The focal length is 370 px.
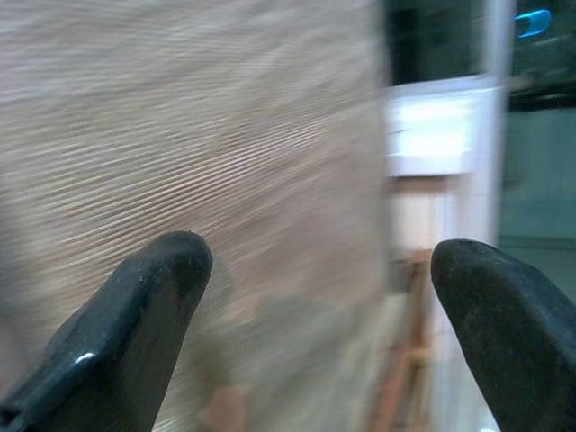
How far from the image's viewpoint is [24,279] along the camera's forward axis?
0.335 ft

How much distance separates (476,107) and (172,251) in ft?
3.318

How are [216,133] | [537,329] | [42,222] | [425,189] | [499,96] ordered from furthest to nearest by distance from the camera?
[499,96] > [425,189] > [216,133] > [42,222] > [537,329]

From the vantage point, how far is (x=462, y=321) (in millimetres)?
86

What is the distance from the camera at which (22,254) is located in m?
0.101

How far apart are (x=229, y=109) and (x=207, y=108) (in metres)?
0.014

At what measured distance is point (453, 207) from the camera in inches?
23.52

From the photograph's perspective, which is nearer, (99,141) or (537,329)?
(537,329)

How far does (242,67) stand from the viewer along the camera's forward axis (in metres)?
0.163

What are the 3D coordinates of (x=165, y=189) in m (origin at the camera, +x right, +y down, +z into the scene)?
(-0.043, -0.010, 0.125)

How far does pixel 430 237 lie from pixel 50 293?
23.80 inches

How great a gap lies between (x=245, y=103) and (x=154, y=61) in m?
0.047

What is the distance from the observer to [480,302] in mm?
78

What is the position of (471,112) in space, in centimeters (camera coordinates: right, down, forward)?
(45.0, -26.7, 91.3)

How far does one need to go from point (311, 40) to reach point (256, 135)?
0.095 metres

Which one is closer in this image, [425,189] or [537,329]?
[537,329]

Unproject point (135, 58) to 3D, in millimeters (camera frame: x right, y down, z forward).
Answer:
(-51, -52, 118)

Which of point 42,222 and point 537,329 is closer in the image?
point 537,329

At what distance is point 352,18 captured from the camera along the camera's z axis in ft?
0.949

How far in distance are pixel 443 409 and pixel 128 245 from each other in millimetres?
868

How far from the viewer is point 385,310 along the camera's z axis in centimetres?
40.7

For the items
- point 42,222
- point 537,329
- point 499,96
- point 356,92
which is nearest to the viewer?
point 537,329

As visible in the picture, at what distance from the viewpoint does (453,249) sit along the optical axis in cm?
9.1
